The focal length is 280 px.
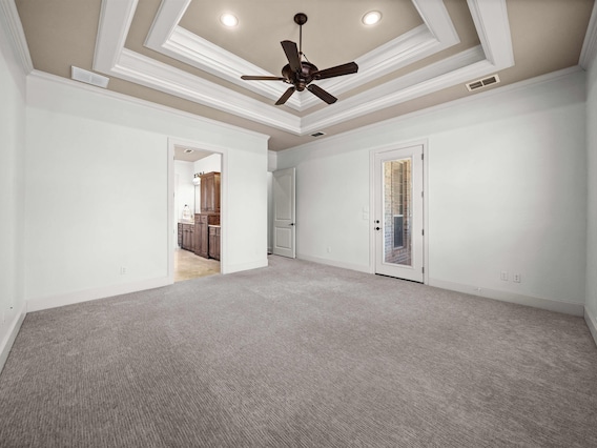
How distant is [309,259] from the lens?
6.38m

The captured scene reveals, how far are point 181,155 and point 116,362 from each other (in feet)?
22.1

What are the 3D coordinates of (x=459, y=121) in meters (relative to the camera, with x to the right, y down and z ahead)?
(2.34, -1.49, 4.02)

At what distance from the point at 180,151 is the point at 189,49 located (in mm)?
4701

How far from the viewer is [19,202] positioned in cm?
297

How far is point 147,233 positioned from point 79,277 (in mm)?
973

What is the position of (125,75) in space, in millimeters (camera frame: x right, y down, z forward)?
(-2048, -1762, 3295)

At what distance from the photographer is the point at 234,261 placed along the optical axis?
17.4 ft

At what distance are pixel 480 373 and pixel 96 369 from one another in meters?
2.81

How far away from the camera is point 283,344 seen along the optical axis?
246cm

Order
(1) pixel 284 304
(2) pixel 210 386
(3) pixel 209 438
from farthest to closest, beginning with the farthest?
(1) pixel 284 304 > (2) pixel 210 386 > (3) pixel 209 438

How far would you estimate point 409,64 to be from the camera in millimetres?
3468

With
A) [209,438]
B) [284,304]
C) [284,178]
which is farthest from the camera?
[284,178]

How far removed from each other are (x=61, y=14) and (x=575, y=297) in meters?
5.84

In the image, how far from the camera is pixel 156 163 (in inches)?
166

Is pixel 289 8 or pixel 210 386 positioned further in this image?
pixel 289 8

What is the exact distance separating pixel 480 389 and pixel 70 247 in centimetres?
447

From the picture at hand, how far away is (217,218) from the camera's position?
6.76 m

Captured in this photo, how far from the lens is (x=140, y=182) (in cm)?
407

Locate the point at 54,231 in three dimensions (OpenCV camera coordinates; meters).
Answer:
(-2.97, 0.10, 3.38)

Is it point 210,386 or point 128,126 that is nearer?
point 210,386

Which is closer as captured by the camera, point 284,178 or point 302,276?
point 302,276

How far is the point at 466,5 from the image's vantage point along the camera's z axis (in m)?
2.46
